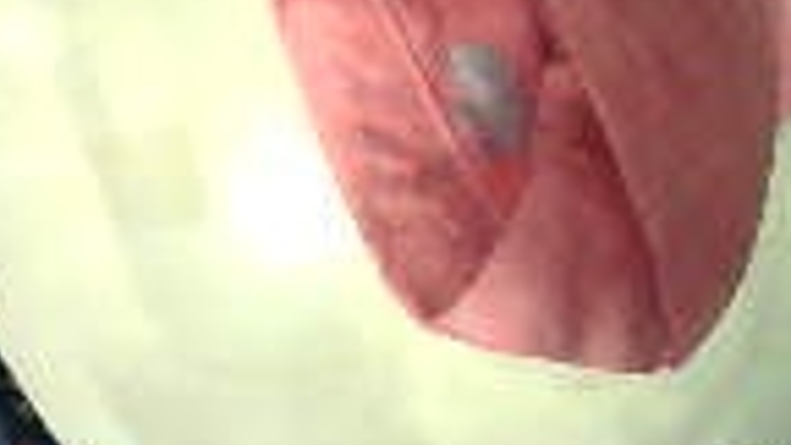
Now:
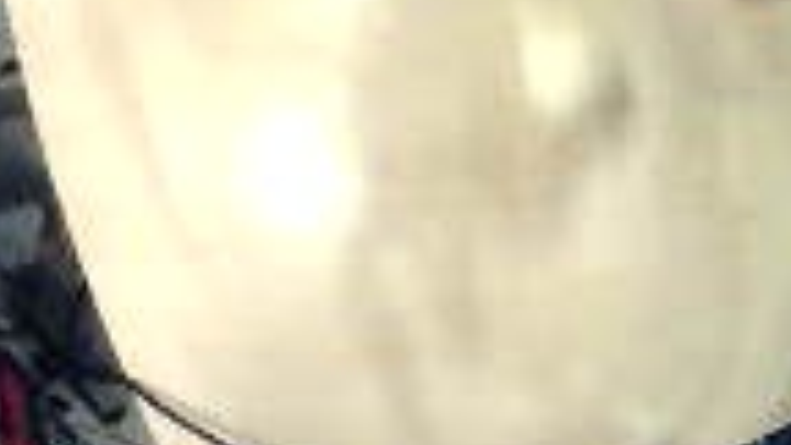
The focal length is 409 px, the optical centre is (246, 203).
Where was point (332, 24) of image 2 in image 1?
[149, 273]
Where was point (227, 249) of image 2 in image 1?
[127, 414]
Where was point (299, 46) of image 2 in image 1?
[131, 287]
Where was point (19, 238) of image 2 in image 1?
hidden
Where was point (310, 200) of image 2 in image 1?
[170, 390]
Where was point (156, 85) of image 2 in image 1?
[46, 301]
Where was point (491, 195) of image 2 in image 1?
[302, 394]
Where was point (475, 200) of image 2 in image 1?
[290, 398]
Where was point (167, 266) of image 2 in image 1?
[91, 419]
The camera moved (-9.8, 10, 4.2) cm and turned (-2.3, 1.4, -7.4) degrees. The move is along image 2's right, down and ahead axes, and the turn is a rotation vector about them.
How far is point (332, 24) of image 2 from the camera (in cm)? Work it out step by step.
Same point in image 1: (149, 273)
Lens distortion: too large to triangulate
Depth by eye ≈ 17.0 cm
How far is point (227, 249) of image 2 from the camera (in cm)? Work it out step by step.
Same point in image 1: (127, 414)
Lens distortion: too large to triangulate
Depth by eye ≈ 22.6 cm
